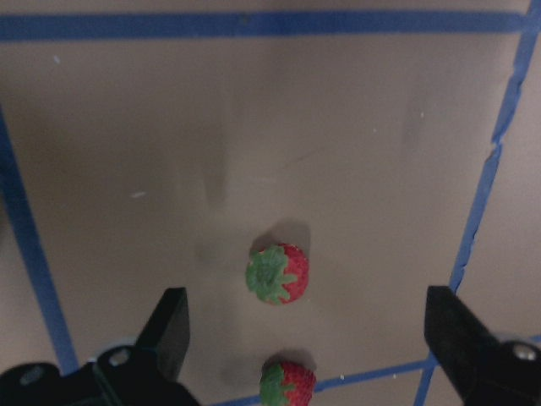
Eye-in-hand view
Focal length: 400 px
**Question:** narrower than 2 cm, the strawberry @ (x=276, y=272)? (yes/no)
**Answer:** No

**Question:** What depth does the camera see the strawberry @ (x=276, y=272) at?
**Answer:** 18.4 cm or so.

